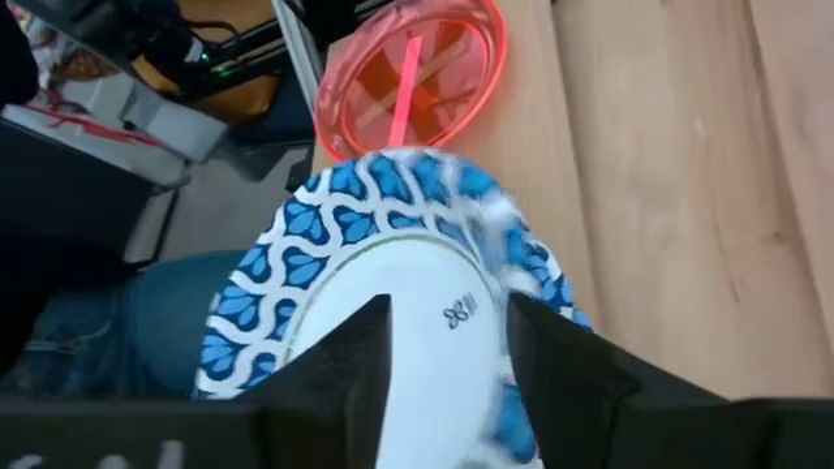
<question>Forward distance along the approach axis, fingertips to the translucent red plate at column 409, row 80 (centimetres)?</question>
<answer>Around 24.0 centimetres forward.</answer>
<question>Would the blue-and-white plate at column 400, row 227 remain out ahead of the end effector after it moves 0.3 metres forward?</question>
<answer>No</answer>
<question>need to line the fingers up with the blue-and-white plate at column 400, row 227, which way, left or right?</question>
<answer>The answer is left.</answer>
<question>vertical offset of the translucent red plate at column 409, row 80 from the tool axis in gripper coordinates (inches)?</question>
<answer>Go 2.2 inches up.</answer>
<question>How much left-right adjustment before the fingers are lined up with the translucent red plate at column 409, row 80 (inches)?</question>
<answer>Something like 0.5 inches to the left.</answer>
